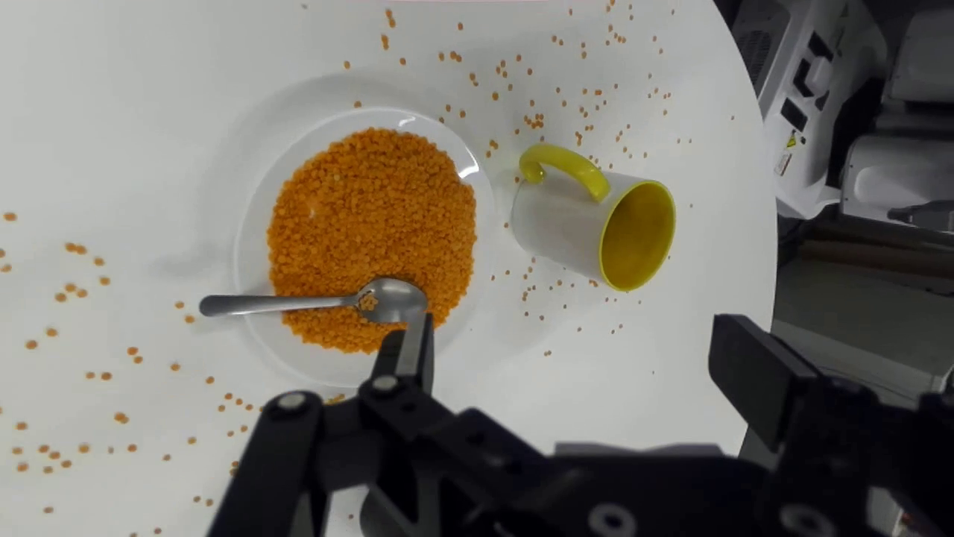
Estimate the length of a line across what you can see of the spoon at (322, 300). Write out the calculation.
Real size ≈ 14.3 cm
Edge pixels: (201, 300), (426, 300)
Size in pixels = 426 - 201 = 225 px
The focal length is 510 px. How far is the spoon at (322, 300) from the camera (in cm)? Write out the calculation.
Depth = focal length · real size / size in pixels = 510 · 14.3 / 225 = 32.4 cm
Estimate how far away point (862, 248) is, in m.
2.285
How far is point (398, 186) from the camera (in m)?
0.324
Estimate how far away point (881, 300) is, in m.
2.061
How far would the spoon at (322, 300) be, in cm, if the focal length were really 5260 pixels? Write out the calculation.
Depth = focal length · real size / size in pixels = 5260 · 14.3 / 225 = 334.3 cm
